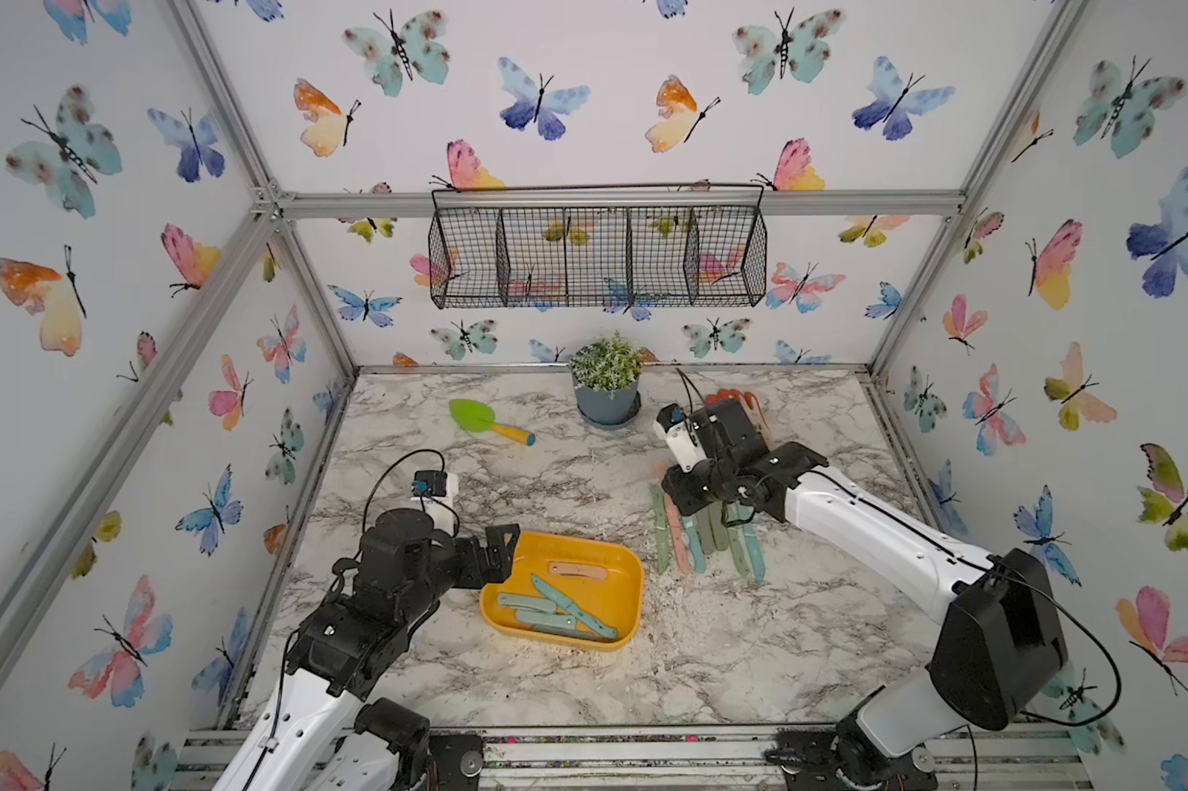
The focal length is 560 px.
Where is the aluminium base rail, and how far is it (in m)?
(522, 764), 0.766 m
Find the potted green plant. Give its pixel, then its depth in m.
(607, 371), 1.012 m
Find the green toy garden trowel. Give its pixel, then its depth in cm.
(476, 416), 115.5 cm
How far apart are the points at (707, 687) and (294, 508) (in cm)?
81.1
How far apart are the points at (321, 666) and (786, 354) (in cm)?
109.2
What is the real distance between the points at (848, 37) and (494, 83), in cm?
51.1
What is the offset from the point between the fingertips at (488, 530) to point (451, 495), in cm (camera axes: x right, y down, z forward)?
-2.9, -6.0, -9.1
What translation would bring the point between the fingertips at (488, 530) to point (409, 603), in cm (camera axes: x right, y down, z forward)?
-5.0, 4.0, -18.2
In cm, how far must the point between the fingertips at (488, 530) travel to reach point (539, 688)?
26.4
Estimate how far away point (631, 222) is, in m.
0.951
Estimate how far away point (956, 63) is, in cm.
81.0
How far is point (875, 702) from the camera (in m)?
0.631
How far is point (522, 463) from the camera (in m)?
1.078
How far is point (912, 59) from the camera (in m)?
0.810
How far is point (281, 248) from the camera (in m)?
0.999
